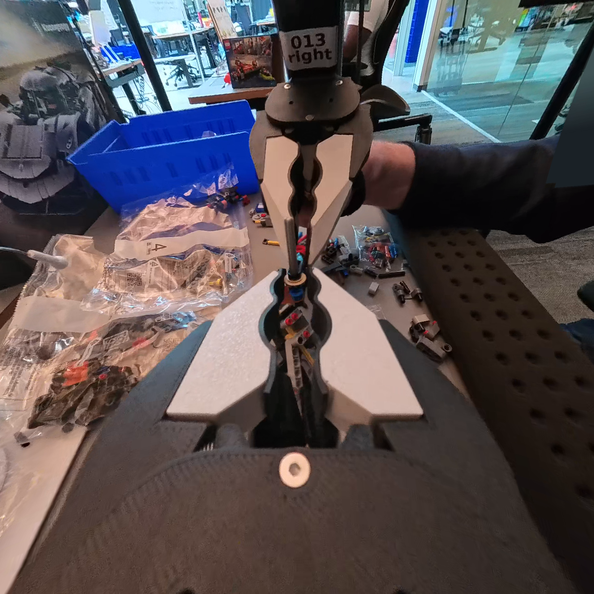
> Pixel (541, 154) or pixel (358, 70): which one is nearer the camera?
Pixel (541, 154) is nearer the lens.
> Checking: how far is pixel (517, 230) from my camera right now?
I'd estimate 309 mm.
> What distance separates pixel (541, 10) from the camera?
It's about 3092 mm away.
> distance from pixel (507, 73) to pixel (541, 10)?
roughly 720 mm
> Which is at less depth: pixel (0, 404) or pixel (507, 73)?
It's pixel (0, 404).
